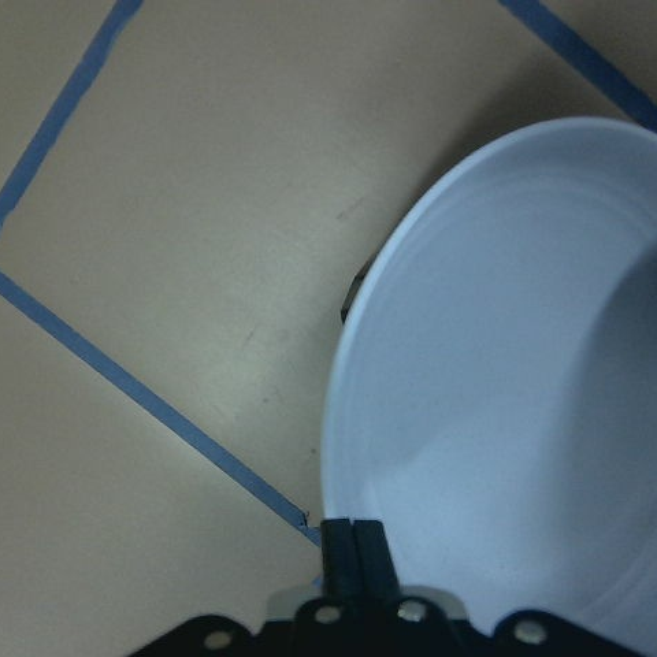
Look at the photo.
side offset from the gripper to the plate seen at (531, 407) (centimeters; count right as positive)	7.2
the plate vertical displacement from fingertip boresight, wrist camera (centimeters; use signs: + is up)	2.1
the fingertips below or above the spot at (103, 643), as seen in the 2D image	above
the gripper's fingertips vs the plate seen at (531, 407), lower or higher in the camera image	lower
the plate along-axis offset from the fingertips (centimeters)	7.8
